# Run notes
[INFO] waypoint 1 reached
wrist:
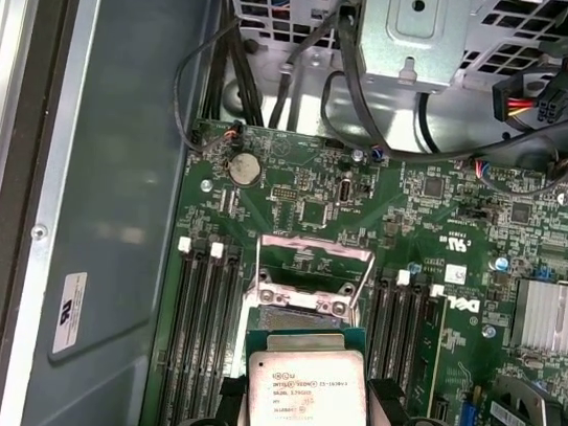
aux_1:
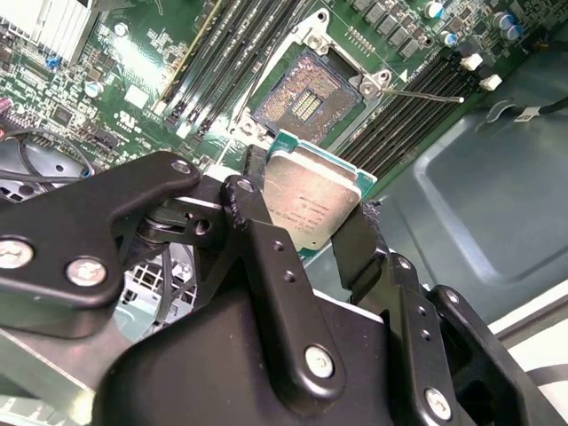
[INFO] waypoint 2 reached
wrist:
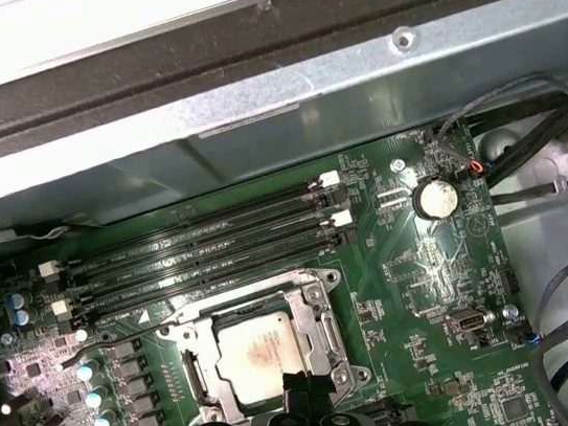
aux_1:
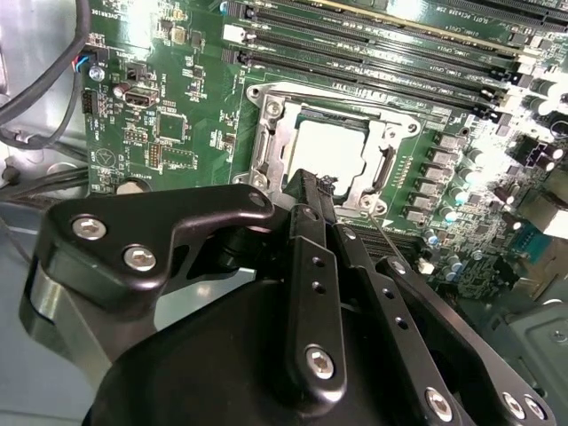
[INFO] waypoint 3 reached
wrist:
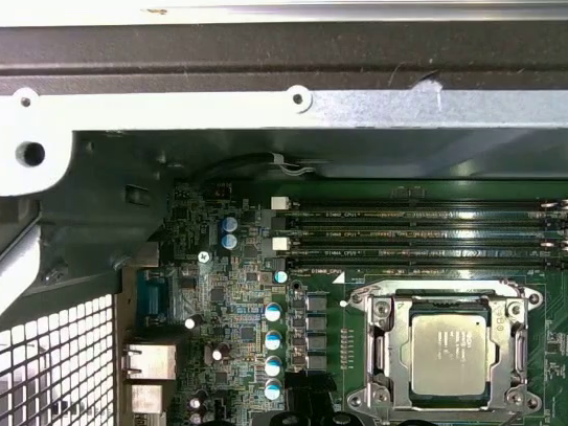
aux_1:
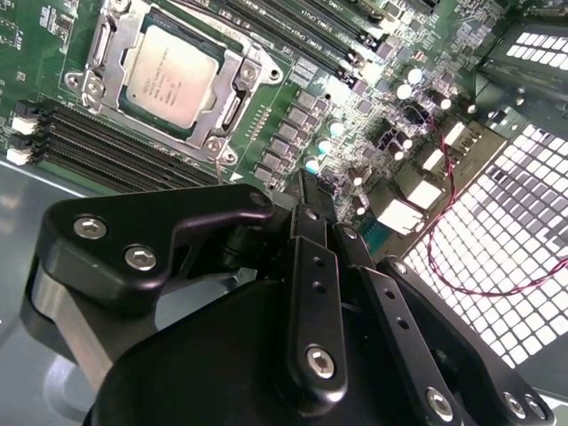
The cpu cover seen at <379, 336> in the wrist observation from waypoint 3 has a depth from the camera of 21.5 cm.
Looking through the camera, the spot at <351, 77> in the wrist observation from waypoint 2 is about 7.6 cm away.
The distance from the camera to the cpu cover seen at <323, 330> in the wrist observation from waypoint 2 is 21.5 cm.
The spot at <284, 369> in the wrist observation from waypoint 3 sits 21.5 cm from the camera.
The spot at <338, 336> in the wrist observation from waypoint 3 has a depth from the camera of 21.9 cm.
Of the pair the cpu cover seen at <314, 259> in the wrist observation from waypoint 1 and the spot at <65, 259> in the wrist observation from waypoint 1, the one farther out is the cpu cover seen at <314, 259> in the wrist observation from waypoint 1.
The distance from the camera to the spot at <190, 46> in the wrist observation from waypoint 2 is 7.3 cm.
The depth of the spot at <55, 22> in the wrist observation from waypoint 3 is 7.4 cm.
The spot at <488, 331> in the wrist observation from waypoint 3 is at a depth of 21.1 cm.
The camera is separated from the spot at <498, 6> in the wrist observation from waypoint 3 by 7.4 cm.
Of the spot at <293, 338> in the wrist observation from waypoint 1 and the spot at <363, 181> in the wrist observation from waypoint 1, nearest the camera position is the spot at <293, 338> in the wrist observation from waypoint 1.
